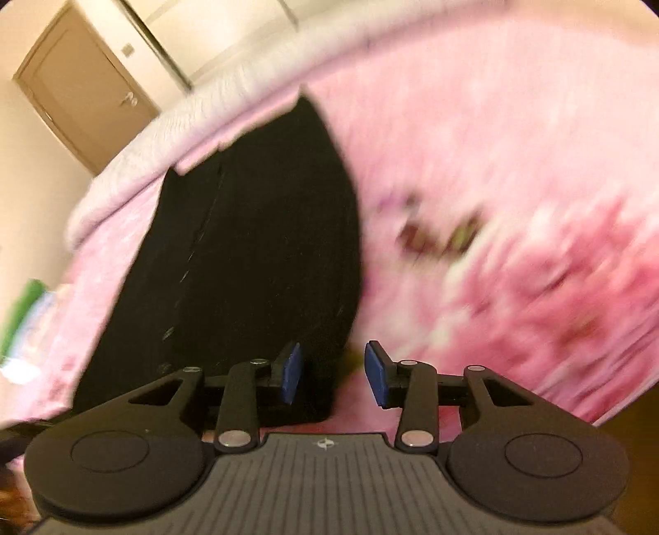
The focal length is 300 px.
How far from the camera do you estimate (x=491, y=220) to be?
0.19m

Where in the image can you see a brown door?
(82, 90)

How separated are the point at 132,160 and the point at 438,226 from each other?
1058 mm

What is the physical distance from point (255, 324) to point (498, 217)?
18.9 cm

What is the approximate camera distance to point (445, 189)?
23.5cm

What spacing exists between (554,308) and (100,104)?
8.572 ft

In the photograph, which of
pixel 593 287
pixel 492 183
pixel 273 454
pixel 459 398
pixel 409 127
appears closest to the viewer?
pixel 273 454

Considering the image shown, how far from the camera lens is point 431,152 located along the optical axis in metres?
0.28

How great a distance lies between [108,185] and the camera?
0.88 metres

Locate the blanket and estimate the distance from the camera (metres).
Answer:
(494,164), 0.225 metres

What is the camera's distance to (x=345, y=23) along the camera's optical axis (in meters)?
0.67

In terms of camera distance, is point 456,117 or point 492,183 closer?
point 492,183

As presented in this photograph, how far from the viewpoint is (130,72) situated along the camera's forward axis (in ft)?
4.76

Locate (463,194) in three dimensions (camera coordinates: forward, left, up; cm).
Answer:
(22.2, -10.8, 6.9)

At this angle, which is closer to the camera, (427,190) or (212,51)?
(427,190)

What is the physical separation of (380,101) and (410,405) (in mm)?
475

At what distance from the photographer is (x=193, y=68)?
1.58m

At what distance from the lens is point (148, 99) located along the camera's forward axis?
1643 mm

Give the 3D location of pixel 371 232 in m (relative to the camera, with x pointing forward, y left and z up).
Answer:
(0.246, -0.036, 0.039)
